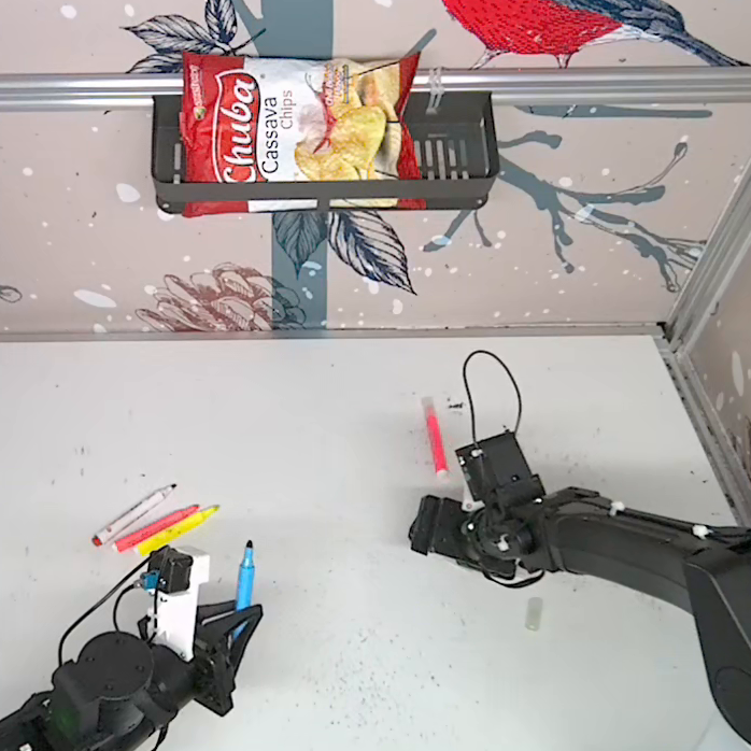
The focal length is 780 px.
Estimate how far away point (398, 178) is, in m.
0.904
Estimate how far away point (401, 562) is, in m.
0.980
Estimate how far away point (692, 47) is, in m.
0.937
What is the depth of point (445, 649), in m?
0.921
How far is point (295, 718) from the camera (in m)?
0.862
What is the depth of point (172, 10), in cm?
91.0
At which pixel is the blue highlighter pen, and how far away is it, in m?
(246, 594), 0.747 m
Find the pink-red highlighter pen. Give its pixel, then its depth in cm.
(434, 426), 112.6 cm
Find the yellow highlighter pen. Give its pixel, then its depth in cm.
(180, 530), 100.0 cm
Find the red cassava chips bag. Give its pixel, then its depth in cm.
(248, 116), 88.6 cm
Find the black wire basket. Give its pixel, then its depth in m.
(459, 137), 0.963 m
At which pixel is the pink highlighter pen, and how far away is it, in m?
(123, 546), 0.996 m
